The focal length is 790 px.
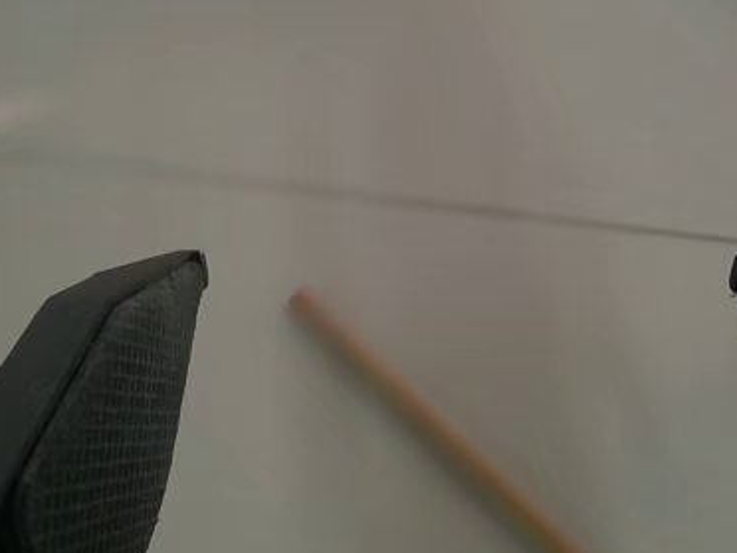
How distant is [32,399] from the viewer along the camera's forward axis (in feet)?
0.215

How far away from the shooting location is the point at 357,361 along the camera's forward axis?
23.2 centimetres

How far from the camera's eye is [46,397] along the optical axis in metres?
0.066

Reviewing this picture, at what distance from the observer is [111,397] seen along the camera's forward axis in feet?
0.244

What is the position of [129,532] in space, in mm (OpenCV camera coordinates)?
(-23, 25, 77)

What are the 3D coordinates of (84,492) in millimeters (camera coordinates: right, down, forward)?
(-24, 18, 69)

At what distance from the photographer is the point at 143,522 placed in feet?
0.265

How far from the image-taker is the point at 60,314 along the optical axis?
3.00 inches

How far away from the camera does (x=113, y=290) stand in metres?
0.081

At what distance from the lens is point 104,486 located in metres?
0.073

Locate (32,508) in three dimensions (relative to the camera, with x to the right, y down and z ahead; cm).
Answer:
(-2.5, 1.8, 6.1)

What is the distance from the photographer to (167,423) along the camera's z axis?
3.54 inches
